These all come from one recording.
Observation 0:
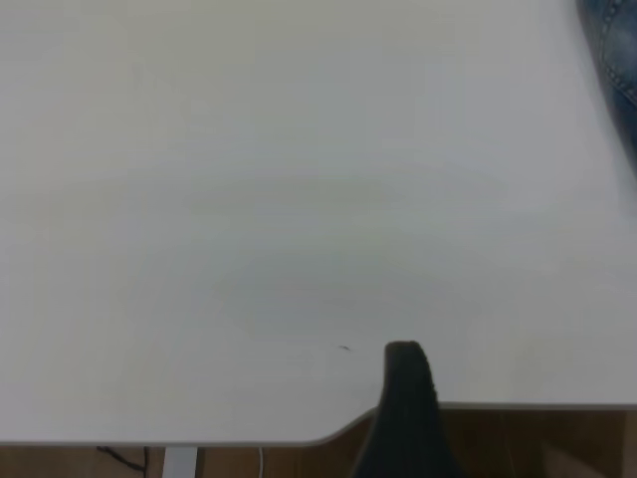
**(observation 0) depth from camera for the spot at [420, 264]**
That's 41.6 centimeters.

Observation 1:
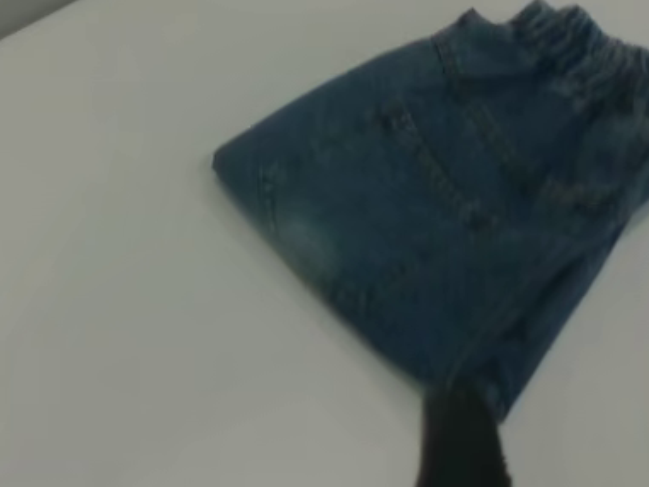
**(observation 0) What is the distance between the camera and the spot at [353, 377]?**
It's 38.0 centimeters away.

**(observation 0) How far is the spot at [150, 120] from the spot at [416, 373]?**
The distance is about 40.0 centimeters.

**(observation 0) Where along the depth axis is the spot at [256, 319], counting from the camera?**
I'd say 40.0 centimeters.

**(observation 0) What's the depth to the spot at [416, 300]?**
Close to 40.4 centimeters.

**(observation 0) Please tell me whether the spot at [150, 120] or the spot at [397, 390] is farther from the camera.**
That would be the spot at [150, 120].

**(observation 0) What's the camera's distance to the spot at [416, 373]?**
Maybe 10.9 centimeters.

